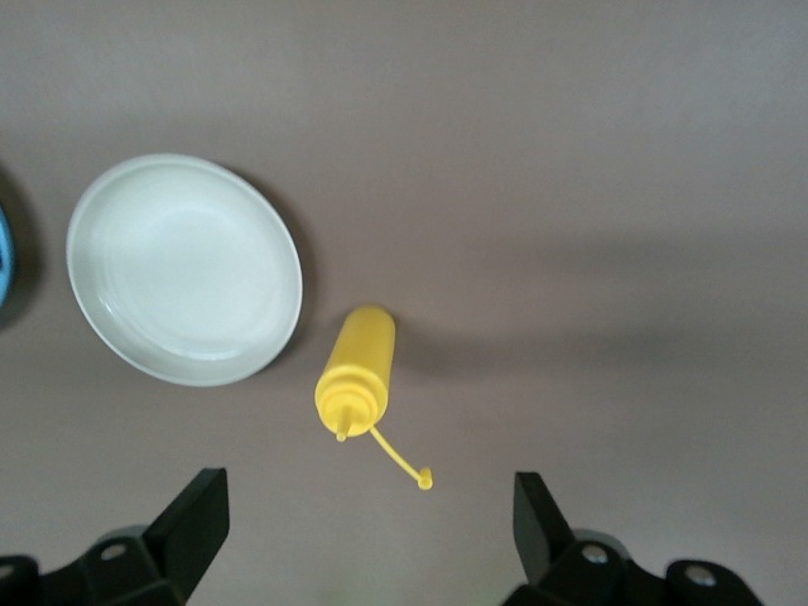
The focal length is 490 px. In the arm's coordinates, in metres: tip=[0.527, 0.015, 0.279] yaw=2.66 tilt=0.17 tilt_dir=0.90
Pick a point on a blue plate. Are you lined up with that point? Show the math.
Blue plate: pixel (6, 246)
Where the gripper would land: (401, 285)
Offset right in the image ~ -0.331 m
Offset up in the image ~ 0.041 m
Image right, in the arm's axes = (cos(yaw), sin(yaw)) = (cos(2.66), sin(2.66)) = (-0.886, 0.463)
Image up, in the arm's axes = (-sin(yaw), cos(yaw)) = (-0.463, -0.886)
Move = offset right * image right + offset up * image up = -0.331 * (-0.886, 0.463) + 0.041 * (-0.463, -0.886) = (0.274, -0.190) m
New position = tip + move = (0.527, 0.015) + (0.274, -0.190) = (0.801, -0.175) m
Distance to move = sqrt(0.274**2 + (-0.190)**2) = 0.333 m
Lined up (within 0.02 m)? 0.333 >= 0.02, so no
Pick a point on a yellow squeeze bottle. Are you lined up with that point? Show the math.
Yellow squeeze bottle: pixel (351, 392)
Where the gripper would land: (401, 285)
Offset right in the image ~ -0.027 m
Offset up in the image ~ -0.032 m
Image right, in the arm's axes = (cos(yaw), sin(yaw)) = (cos(2.66), sin(2.66)) = (-0.886, 0.463)
Image up, in the arm's axes = (-sin(yaw), cos(yaw)) = (-0.463, -0.886)
Move = offset right * image right + offset up * image up = -0.027 * (-0.886, 0.463) + (-0.032) * (-0.463, -0.886) = (0.039, 0.016) m
New position = tip + move = (0.527, 0.015) + (0.039, 0.016) = (0.566, 0.031) m
Distance to move = sqrt(0.039**2 + 0.016**2) = 0.042 m
Lined up (within 0.02 m)? 0.042 >= 0.02, so no
